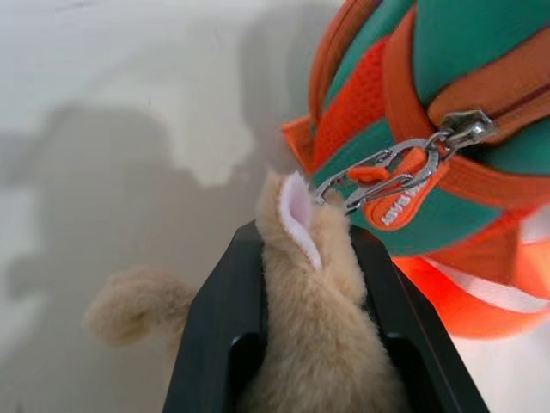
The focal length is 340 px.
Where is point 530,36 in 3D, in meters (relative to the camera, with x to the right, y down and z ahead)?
(0.055, -0.037, 0.073)

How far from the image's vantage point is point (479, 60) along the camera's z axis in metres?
0.076

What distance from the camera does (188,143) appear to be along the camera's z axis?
163mm

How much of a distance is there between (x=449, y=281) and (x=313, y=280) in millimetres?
108

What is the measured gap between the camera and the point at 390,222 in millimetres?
92

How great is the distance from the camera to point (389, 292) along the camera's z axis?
0.065 metres

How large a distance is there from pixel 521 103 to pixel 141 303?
0.310 ft

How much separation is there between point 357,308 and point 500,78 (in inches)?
2.31

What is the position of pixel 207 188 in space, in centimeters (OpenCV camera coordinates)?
(-3.1, -0.9, 15.7)

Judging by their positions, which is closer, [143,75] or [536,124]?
[536,124]

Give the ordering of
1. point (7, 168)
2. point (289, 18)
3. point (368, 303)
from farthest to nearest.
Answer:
1. point (289, 18)
2. point (7, 168)
3. point (368, 303)

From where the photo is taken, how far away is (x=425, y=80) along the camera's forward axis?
0.286 feet

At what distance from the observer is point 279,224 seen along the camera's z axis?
64mm

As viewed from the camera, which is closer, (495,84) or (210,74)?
(495,84)

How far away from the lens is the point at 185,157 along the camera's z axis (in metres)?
0.160

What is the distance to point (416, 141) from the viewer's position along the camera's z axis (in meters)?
0.087

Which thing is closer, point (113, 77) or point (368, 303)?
point (368, 303)

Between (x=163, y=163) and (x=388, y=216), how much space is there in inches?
4.20

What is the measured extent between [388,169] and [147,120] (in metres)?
0.121

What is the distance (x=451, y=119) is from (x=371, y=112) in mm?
32

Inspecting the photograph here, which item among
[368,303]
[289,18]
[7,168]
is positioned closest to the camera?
[368,303]

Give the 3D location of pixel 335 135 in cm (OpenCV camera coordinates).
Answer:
(2.3, -2.8, 13.1)

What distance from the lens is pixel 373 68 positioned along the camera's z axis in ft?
0.357
